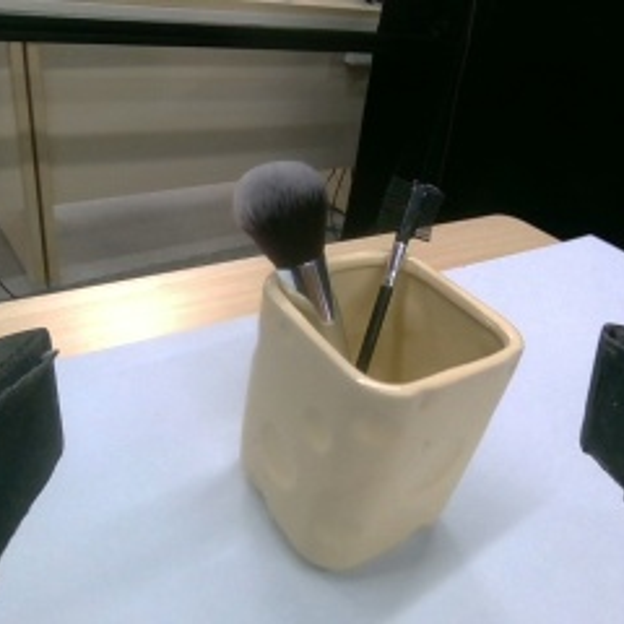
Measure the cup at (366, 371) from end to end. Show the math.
True span ≈ 13.1 cm
Opposite edges: (285, 535), (421, 263)
Span in the image = √((421 − 285)² + (535 − 263)²) = 304 px
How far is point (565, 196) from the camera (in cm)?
117.4
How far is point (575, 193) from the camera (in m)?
1.15
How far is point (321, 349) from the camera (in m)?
0.19
